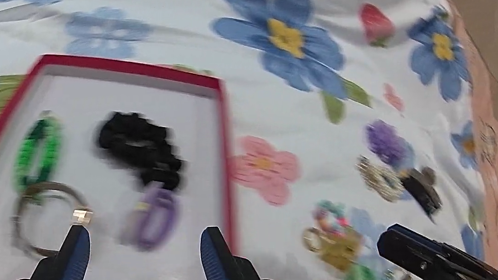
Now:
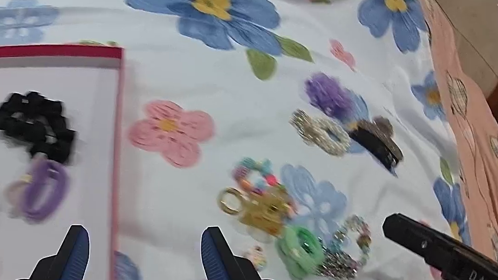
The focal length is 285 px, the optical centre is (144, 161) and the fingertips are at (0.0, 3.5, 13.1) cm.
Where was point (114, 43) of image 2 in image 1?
[209, 73]
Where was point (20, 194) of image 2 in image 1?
[134, 221]
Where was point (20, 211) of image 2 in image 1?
[130, 238]
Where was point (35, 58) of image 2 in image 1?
[131, 75]
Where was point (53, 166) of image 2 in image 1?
[164, 194]
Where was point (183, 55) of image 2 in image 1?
[268, 92]
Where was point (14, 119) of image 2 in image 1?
[119, 140]
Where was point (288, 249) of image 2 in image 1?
out of view
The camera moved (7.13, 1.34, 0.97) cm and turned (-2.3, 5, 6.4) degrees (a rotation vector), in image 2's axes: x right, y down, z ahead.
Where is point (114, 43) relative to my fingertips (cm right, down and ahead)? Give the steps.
In image 1: (209, 73)
Lens distortion: too large to triangulate
Depth ≈ 32.3 cm
Right of the camera ≈ -3.7 cm
Down from the camera ≈ -14.2 cm
From the fingertips = (right, down, depth) - fingertips = (-3.7, -14.2, 32.3) - (0.0, 3.5, 13.1) = (-3.7, -17.7, 19.2) cm
Between the fingers? no
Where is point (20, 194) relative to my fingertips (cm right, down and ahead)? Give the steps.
In image 1: (134, 221)
Lens distortion: too large to triangulate
Depth ≈ 19.6 cm
Right of the camera ≈ -9.2 cm
Down from the camera ≈ 2.4 cm
From the fingertips = (right, down, depth) - fingertips = (-9.2, 2.4, 19.6) - (0.0, 3.5, 13.1) = (-9.2, -1.1, 6.5) cm
Between the fingers? no
